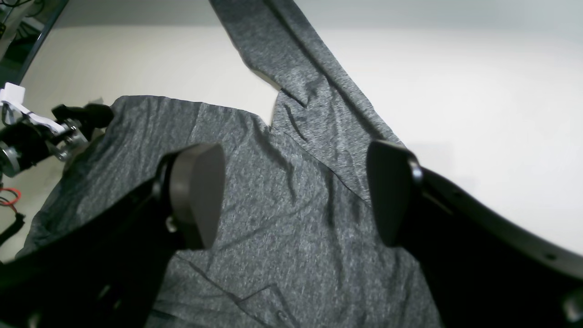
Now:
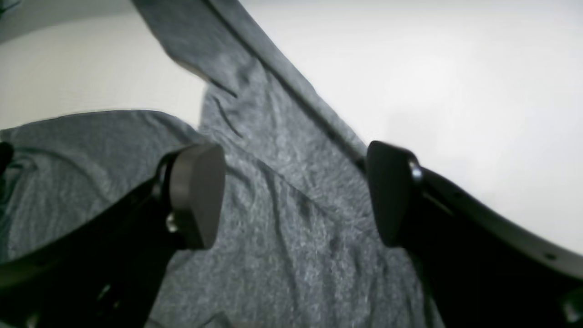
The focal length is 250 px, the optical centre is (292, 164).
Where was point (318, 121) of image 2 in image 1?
[373, 134]
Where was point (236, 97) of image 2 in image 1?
[304, 106]
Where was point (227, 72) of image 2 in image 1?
[297, 84]
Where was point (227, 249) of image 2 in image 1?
[284, 232]
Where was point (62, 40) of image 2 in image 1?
[154, 41]
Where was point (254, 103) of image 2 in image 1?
[319, 113]
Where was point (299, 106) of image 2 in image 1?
[358, 120]
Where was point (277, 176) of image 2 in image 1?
[335, 176]
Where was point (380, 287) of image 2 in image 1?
[415, 279]
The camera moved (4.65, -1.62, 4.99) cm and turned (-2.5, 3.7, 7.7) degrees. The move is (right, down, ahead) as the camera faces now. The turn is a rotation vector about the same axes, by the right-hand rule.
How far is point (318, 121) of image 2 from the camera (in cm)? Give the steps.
In image 1: (373, 134)
Lens distortion: small
Without the rotation = (373, 134) rotated by (2.5, -3.7, -7.7) degrees = (351, 114)
Parallax in x = 351 − 318 = 33 px
Pixels from centre = 351 − 292 = 59 px
Depth = (focal length × move right − pixels from centre × move ahead) / parallax = (250 × 4.65 − 59 × 4.99) / 33 = (1162.5 − 294.41) / 33 = 868.09 / 33 = 26.3 cm
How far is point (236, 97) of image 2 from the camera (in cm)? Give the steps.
In image 1: (304, 106)
Lens distortion: small
Without the rotation = (304, 106) rotated by (2.5, -3.7, -7.7) degrees = (279, 94)
Parallax in x = 279 − 236 = 43 px
Pixels from centre = 279 − 292 = -13 px
Depth = (focal length × move right − pixels from centre × move ahead) / parallax = (250 × 4.65 − (-13) × 4.99) / 43 = (1162.5 − (-64.87)) / 43 = 1227.37 / 43 = 28.5 cm
